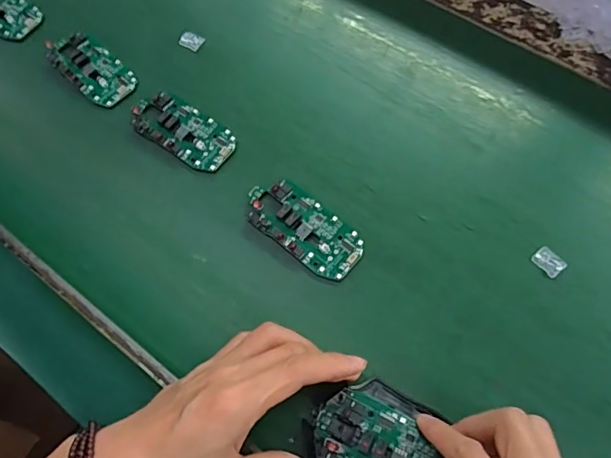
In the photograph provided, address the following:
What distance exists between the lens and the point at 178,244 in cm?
36.6

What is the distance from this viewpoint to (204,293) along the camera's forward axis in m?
0.348

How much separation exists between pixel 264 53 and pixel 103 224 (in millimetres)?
205

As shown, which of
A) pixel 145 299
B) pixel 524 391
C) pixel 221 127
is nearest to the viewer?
pixel 524 391

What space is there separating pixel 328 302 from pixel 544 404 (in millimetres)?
155

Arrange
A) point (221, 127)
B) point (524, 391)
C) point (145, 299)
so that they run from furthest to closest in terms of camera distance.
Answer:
point (221, 127), point (145, 299), point (524, 391)

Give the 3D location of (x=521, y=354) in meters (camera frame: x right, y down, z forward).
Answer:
(0.147, 0.085, 0.322)

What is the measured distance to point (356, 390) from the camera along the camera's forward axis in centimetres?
30.8

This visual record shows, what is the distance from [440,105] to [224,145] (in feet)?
0.607

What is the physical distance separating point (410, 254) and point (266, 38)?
0.788ft

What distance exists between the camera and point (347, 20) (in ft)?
1.439

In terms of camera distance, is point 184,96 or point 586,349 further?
point 184,96

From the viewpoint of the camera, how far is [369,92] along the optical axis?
0.411 metres

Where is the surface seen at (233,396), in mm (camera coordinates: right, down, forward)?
(-39, 89, 252)

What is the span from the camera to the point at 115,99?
1.358 feet

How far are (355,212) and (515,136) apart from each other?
0.490ft

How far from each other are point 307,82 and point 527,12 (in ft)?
0.695

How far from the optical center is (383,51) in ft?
1.396

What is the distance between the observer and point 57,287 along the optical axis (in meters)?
0.354

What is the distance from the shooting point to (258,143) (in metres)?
0.392

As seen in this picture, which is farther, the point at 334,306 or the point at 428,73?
the point at 428,73

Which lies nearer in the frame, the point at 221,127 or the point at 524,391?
the point at 524,391

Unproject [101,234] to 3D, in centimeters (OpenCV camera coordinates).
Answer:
(-16.2, 0.5, 37.5)
